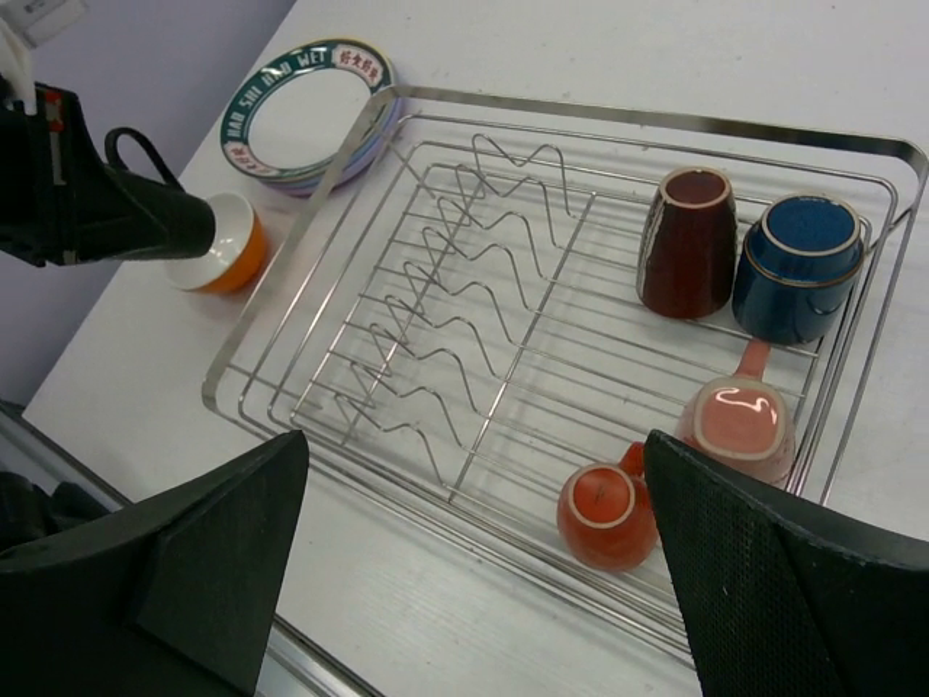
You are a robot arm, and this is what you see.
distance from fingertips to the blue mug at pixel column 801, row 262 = 255 mm
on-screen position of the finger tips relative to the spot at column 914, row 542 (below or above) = above
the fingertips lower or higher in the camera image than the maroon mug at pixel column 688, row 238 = lower
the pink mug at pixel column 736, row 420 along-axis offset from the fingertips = 77 mm
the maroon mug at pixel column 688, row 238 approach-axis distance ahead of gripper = 198 mm
